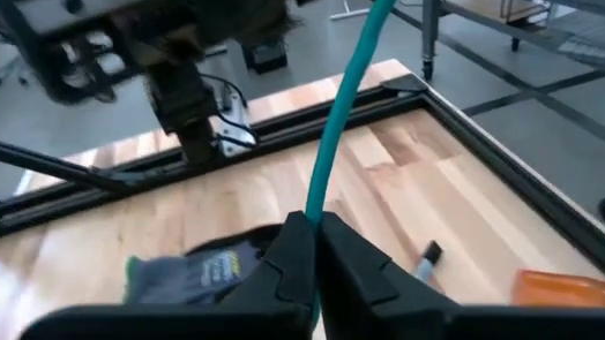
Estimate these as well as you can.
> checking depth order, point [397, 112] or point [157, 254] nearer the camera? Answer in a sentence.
Weighing point [397, 112] against point [157, 254] for camera distance, the nearer is point [157, 254].
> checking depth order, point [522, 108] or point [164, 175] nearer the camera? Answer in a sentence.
Weighing point [522, 108] against point [164, 175] for camera distance, the nearer is point [164, 175].
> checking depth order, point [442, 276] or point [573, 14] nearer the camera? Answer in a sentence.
Weighing point [442, 276] against point [573, 14] for camera distance, the nearer is point [442, 276].
